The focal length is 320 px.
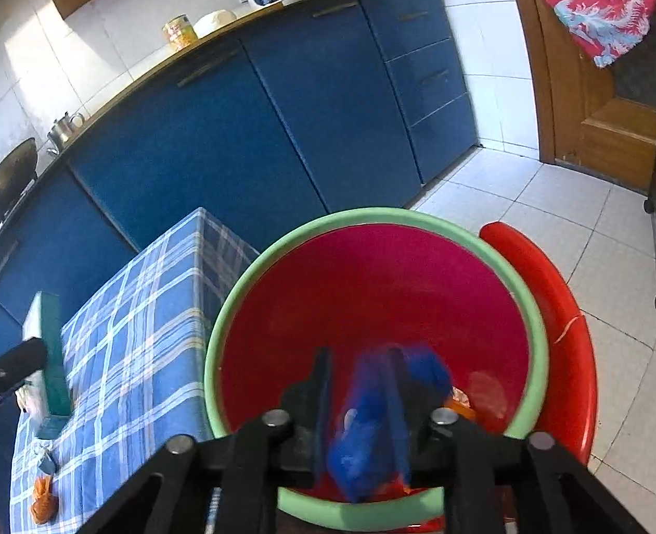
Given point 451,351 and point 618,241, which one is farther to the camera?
point 618,241

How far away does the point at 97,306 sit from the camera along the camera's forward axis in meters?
0.41

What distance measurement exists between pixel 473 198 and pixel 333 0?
31.35 inches

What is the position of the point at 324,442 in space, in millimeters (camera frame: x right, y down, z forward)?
(-2, 47, 77)

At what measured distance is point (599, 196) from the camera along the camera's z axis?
769 millimetres

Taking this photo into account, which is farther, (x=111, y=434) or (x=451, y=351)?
(x=451, y=351)

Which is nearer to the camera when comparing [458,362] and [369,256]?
[369,256]

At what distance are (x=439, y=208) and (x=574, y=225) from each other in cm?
47.6

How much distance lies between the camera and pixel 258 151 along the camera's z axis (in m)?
0.73

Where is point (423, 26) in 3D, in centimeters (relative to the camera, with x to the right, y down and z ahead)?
(29.6, -81.2, 81.6)

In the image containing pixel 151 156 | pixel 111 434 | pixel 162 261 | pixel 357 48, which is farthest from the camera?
pixel 357 48

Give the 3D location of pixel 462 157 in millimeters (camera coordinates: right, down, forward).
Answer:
(559, -470, 1208)

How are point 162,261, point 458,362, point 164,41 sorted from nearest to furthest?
1. point 458,362
2. point 162,261
3. point 164,41

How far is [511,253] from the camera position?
0.840ft

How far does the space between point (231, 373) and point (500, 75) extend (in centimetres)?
123.6

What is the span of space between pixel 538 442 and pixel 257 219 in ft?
2.62

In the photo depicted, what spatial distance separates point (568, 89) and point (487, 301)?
1.00 metres

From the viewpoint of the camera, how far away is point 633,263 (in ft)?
1.88

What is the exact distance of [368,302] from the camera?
338mm

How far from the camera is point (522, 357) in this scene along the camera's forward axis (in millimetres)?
186

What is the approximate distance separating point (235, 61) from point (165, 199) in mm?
352

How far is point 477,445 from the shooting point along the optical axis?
0.06 metres

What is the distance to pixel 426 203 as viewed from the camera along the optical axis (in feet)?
3.61
